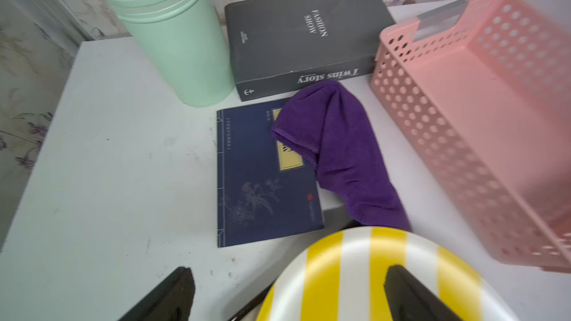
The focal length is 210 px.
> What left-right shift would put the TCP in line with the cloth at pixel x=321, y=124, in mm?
right by 40 mm
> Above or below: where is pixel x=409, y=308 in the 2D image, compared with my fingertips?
below
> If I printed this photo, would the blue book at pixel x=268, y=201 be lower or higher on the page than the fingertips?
higher
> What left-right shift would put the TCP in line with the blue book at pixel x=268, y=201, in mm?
left by 29 mm
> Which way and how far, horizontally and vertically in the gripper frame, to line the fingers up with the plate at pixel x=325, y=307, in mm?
right by 35 mm, down by 137 mm
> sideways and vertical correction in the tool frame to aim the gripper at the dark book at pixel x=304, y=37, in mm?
right by 21 mm, up by 94 mm
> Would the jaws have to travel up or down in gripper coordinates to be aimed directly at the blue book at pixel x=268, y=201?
down
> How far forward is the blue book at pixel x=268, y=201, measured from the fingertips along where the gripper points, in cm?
around 15.2 cm
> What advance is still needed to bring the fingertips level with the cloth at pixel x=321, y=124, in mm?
around 209 mm
